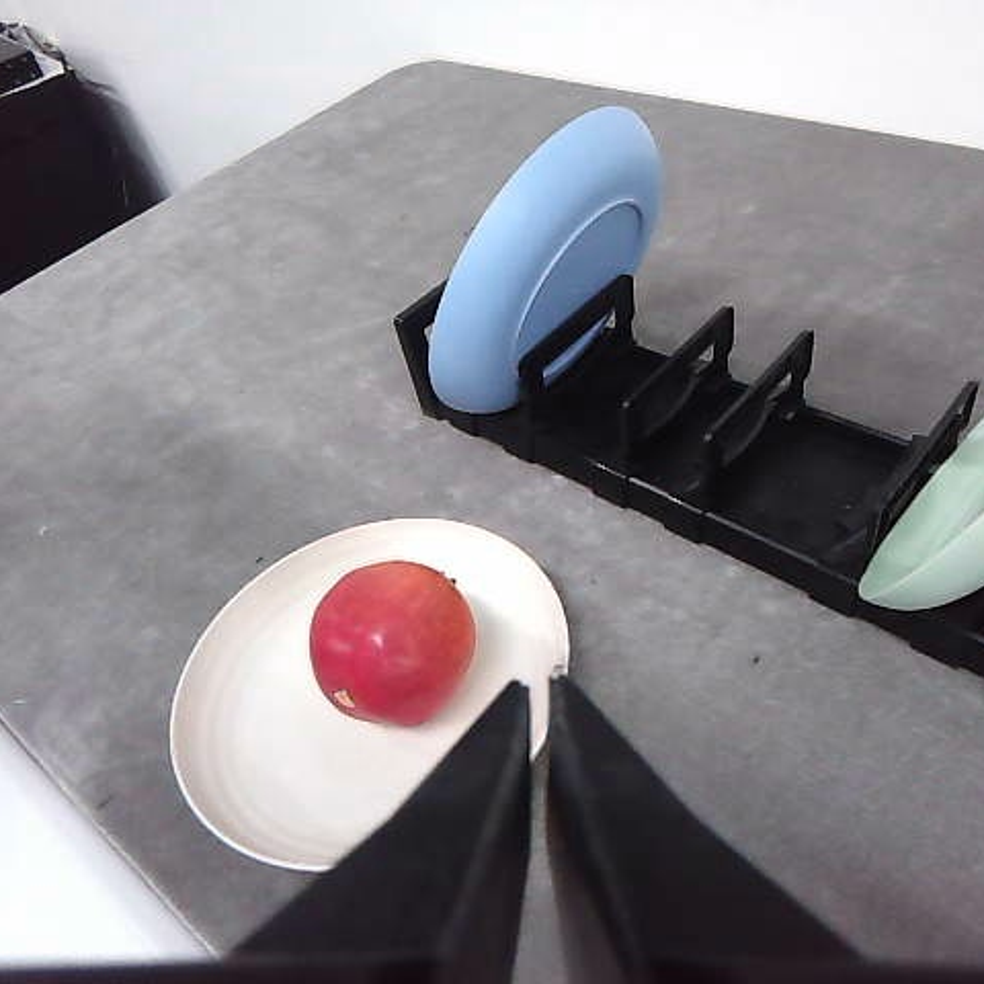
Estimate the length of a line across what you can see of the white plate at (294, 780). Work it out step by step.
Real size ≈ 20.4 cm
Edges: (179, 781), (547, 580)
Size in the image = √((547 − 179)² + (781 − 580)²) = 419 px
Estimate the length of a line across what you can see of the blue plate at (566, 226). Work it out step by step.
Real size ≈ 18.4 cm
Edges: (431, 381), (651, 135)
Size in the image = √((651 − 431)² + (381 − 135)²) = 330 px
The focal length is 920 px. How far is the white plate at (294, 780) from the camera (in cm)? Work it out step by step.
Distance = focal length × real size / size in the image = 920 × 20.4 / 419 = 44.8 cm
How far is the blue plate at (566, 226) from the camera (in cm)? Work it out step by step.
Distance = focal length × real size / size in the image = 920 × 18.4 / 330 = 51.3 cm
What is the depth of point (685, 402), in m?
0.56
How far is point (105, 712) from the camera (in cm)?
50.2
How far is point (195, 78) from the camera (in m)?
1.46
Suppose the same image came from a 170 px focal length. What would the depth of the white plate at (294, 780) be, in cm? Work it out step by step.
Distance = focal length × real size / size in the image = 170 × 20.4 / 419 = 8.3 cm
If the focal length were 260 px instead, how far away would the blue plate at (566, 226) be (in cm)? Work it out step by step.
Distance = focal length × real size / size in the image = 260 × 18.4 / 330 = 14.5 cm
